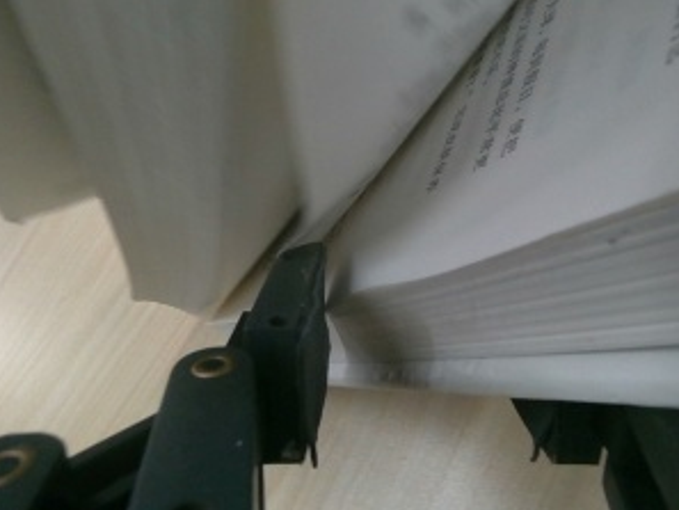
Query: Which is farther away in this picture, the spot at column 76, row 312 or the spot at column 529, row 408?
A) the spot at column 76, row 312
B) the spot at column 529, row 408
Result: A)
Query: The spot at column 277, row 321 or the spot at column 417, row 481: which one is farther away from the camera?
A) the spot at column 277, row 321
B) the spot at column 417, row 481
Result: B)
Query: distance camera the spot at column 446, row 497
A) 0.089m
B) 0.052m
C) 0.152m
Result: C)
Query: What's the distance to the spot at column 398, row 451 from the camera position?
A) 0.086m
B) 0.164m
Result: B)
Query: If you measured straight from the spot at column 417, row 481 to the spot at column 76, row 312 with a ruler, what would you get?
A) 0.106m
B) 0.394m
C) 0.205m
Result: C)
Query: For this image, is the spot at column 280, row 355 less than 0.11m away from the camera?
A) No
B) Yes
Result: B)
